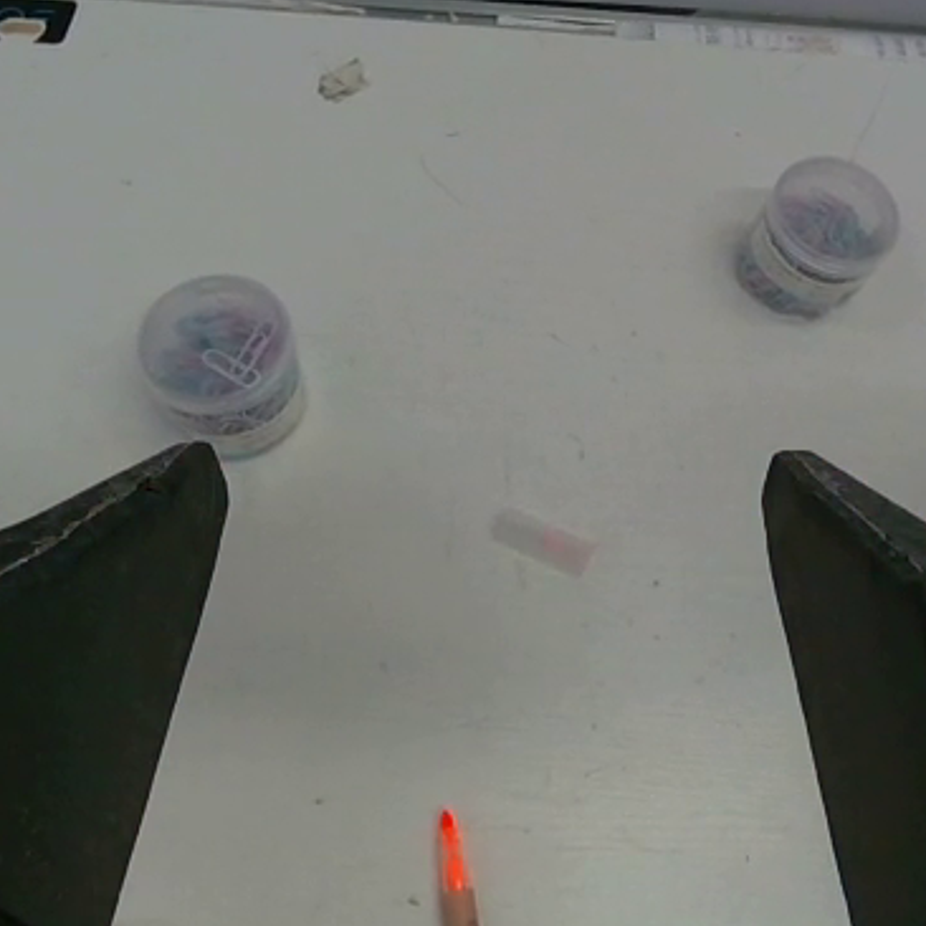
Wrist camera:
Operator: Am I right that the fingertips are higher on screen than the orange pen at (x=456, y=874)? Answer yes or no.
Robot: Yes.
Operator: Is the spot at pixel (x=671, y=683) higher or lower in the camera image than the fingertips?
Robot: Lower.
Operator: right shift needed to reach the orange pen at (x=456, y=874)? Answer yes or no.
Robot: No.
